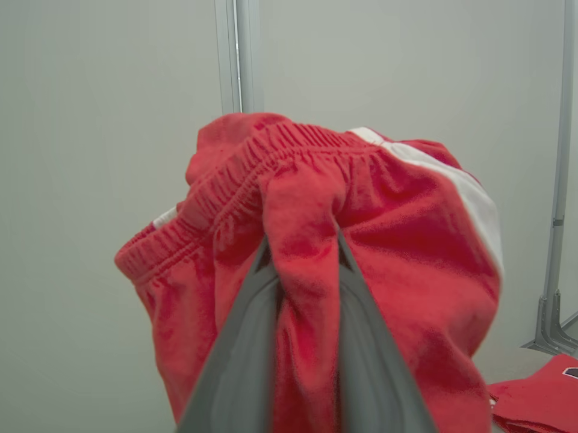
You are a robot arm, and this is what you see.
Please tell me the depth of the surface at [59, 337] as seen from the camera. Use cm. Tell me briefly.
Answer: The camera is 42.7 centimeters from the surface at [59, 337].
Please tell me the depth of the surface at [124, 232] as seen from the camera. Use cm. Tell me briefly.
Answer: The camera is 44.1 centimeters from the surface at [124, 232].
Please tell me the depth of the surface at [534, 395] as seen from the camera. Use cm. Tell me briefly.
Answer: The camera is 41.5 centimeters from the surface at [534, 395].
Please tell me the depth of the surface at [18, 397] as seen from the camera. Use cm. Tell me briefly.
Answer: The camera is 41.7 centimeters from the surface at [18, 397].
Please tell me the depth of the surface at [90, 170] as seen from the camera. Use cm. Tell me briefly.
Answer: The camera is 42.7 centimeters from the surface at [90, 170].
Please tell me the depth of the surface at [543, 308] as seen from the camera. Use cm. Tell me briefly.
Answer: The camera is 88.9 centimeters from the surface at [543, 308].
Roughly how far is the surface at [18, 397] from the surface at [543, 308] in the actual scene, in cm? Tell me briefly.
Answer: Around 129.5 centimeters, point to point.
camera to the surface at [23, 38] distance pls
Use cm. Tell me briefly.
Answer: About 37.4 centimeters from the camera.
